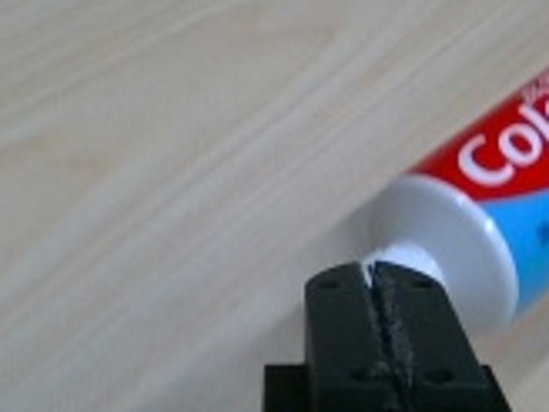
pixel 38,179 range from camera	17.8 centimetres
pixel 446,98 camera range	20.5 centimetres
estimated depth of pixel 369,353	8.4 centimetres
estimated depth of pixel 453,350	8.3 centimetres
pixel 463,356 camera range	8.2 centimetres
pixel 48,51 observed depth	20.4 centimetres
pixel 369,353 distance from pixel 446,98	13.6 centimetres
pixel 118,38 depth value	20.9 centimetres
